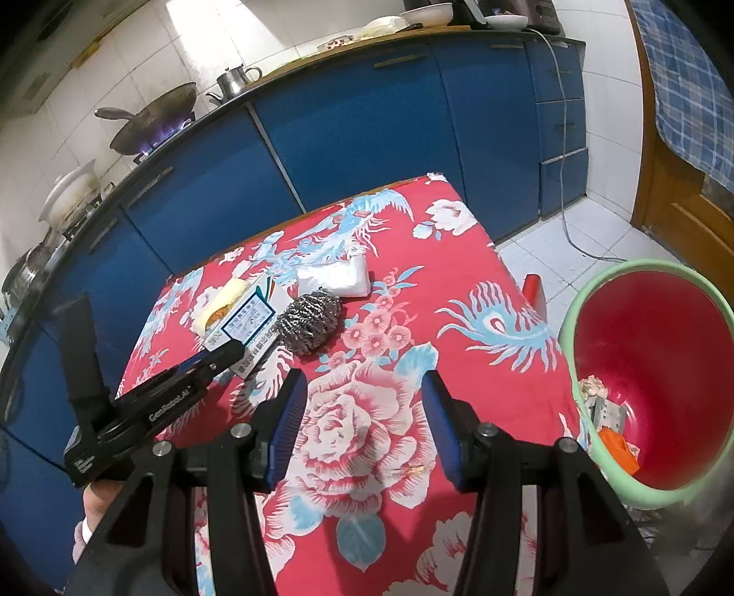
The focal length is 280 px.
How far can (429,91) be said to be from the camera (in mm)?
550

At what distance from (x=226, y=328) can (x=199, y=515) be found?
17.5 cm

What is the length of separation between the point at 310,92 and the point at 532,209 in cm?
91.6

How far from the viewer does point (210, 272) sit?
0.427 m

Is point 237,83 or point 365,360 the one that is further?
point 237,83

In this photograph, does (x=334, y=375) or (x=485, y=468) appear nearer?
(x=485, y=468)

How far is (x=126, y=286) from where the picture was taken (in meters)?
0.561

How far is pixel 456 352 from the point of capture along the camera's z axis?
0.188m

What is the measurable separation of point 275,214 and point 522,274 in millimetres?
815

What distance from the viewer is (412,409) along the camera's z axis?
173 mm

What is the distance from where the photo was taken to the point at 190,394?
0.148 m

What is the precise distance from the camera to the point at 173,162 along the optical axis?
1.493 feet

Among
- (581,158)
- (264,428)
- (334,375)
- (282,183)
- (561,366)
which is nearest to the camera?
(264,428)

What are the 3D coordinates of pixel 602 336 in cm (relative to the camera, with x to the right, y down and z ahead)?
(29.8, 4.1, 26.1)

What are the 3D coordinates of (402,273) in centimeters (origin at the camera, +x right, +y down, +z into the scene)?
(3.4, -2.8, 25.9)

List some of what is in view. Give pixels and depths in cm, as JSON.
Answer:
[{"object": "table", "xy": [404, 348], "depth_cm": 20.6}]

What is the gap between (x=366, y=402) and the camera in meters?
0.187

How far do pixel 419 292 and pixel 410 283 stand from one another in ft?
0.050
